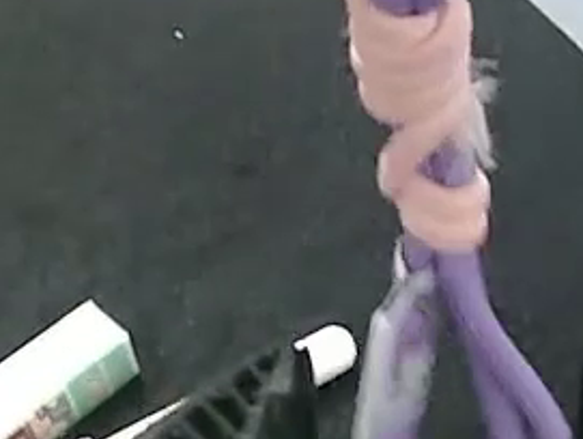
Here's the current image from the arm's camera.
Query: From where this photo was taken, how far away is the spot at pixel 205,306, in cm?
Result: Approximately 24.7cm
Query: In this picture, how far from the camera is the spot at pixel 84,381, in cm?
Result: Approximately 20.8cm
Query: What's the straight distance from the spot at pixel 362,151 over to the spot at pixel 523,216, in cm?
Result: Approximately 5.0cm
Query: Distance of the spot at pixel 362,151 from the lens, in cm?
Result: Approximately 27.5cm
